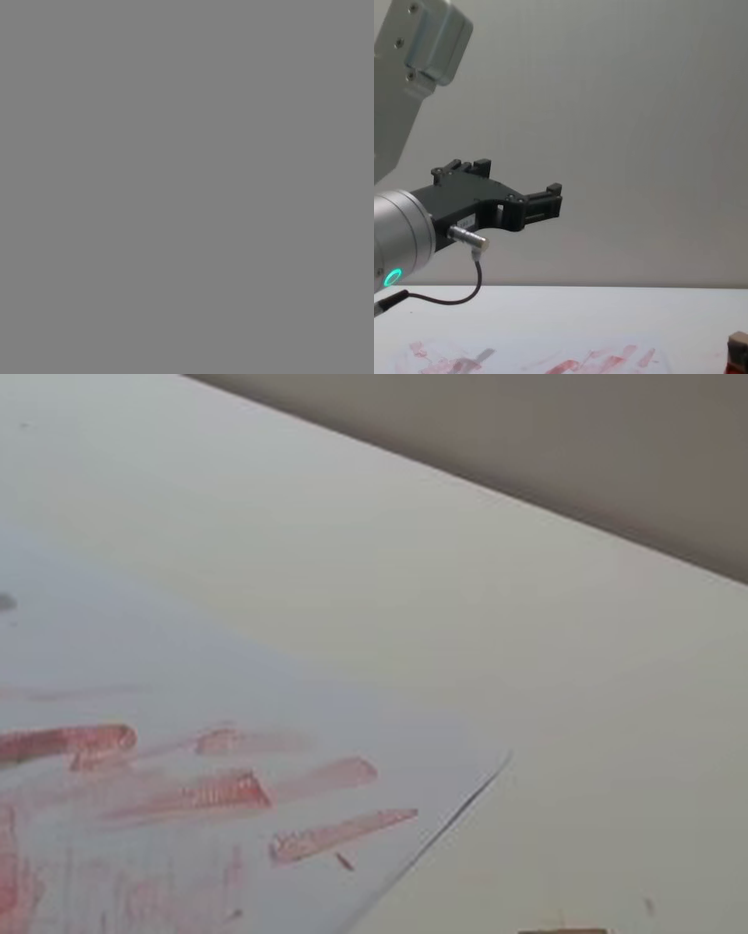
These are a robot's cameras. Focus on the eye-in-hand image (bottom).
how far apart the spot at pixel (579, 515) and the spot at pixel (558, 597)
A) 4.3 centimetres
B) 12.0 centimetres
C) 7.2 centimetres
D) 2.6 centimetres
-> C) 7.2 centimetres
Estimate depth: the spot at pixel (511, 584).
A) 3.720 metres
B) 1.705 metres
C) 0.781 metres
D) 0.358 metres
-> D) 0.358 metres
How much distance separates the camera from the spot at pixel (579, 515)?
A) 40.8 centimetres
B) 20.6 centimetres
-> A) 40.8 centimetres
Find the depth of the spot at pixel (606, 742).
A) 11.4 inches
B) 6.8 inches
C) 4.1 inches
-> A) 11.4 inches
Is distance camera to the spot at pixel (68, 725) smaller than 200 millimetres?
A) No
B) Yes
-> A) No
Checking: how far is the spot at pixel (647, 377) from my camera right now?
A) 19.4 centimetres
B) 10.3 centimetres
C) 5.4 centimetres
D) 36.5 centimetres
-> D) 36.5 centimetres
